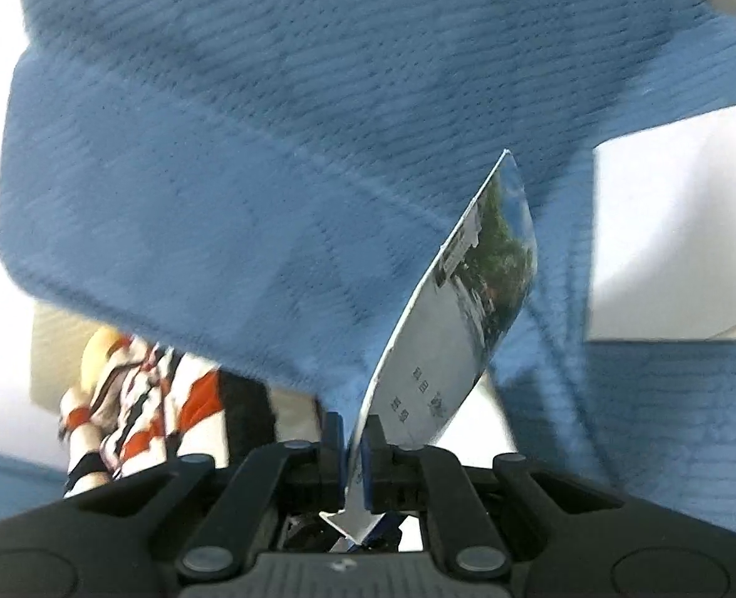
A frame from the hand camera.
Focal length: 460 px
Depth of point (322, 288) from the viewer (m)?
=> about 0.554 metres
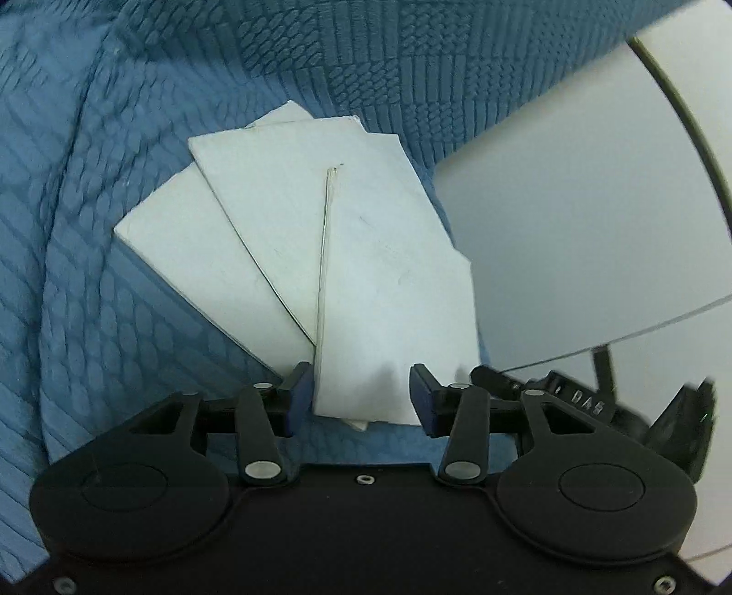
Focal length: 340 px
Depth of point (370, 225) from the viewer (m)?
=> about 0.251 metres
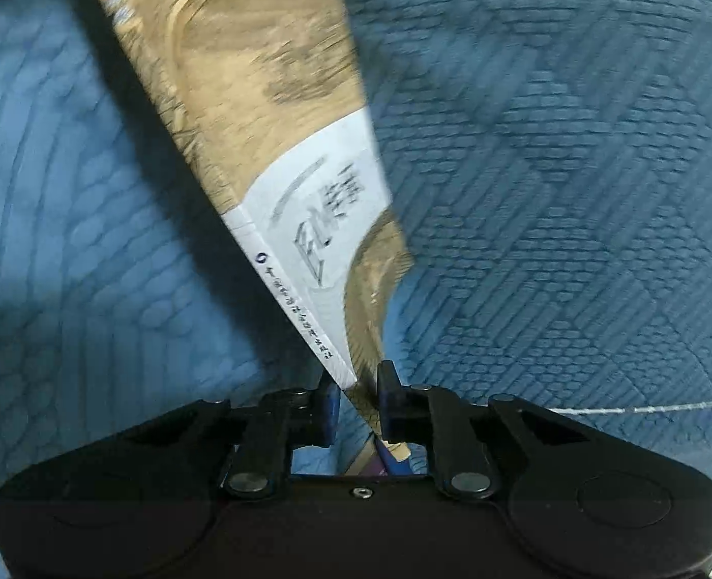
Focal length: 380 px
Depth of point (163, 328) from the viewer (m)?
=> about 0.152 metres
